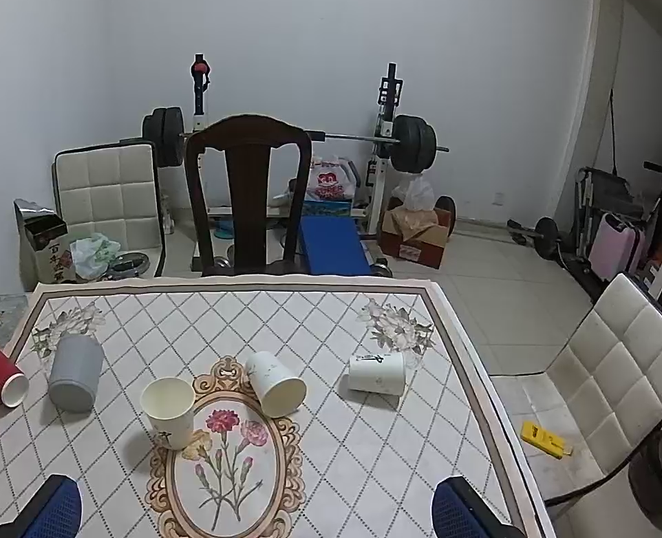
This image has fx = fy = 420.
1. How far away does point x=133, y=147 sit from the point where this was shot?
137 cm
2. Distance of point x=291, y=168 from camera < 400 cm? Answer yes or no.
yes
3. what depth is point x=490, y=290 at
237 cm
